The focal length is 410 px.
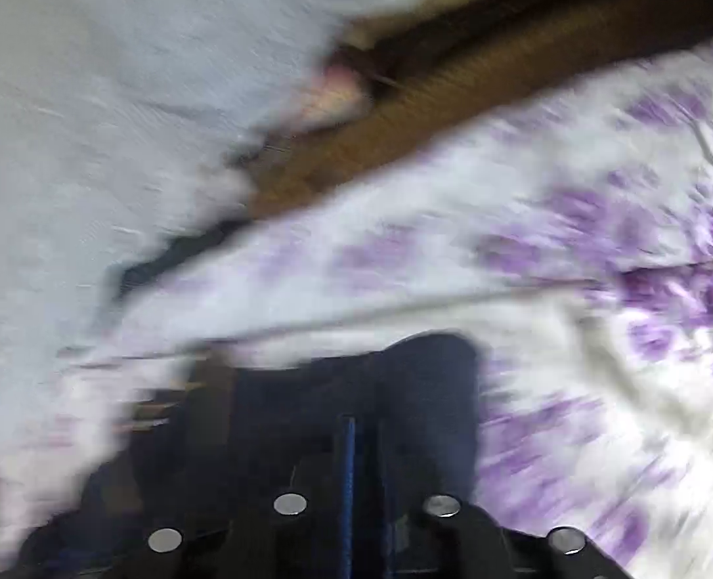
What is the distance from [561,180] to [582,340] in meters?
0.07

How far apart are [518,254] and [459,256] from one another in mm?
25

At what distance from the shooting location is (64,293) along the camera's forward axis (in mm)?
498

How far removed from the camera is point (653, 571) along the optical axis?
0.223 ft

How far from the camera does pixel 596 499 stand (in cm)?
9.5

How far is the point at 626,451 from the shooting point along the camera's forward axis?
3.80 inches

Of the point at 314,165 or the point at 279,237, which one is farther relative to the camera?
the point at 314,165

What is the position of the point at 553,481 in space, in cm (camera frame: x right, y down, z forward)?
(6.3, 6.0, 10.8)

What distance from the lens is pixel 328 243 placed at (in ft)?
0.73

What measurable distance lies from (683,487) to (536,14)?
1.443 feet

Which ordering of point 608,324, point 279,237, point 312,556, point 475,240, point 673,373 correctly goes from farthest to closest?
point 279,237, point 475,240, point 608,324, point 673,373, point 312,556

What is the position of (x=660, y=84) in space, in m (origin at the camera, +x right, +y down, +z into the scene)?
(0.155, -0.111, 0.147)

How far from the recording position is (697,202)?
10.1 cm

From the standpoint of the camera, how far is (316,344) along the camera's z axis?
191 mm

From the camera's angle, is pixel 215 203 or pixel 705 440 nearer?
pixel 705 440

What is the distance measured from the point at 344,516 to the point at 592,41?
471 mm

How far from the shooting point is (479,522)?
70 mm

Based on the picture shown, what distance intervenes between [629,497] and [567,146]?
0.14 meters

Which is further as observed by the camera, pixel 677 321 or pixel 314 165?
pixel 314 165

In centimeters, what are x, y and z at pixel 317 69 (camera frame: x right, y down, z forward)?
(-4.1, -22.8, 37.5)

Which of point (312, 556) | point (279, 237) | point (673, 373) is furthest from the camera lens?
point (279, 237)

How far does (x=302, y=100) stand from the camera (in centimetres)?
39.9

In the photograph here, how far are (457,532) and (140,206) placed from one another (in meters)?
0.52
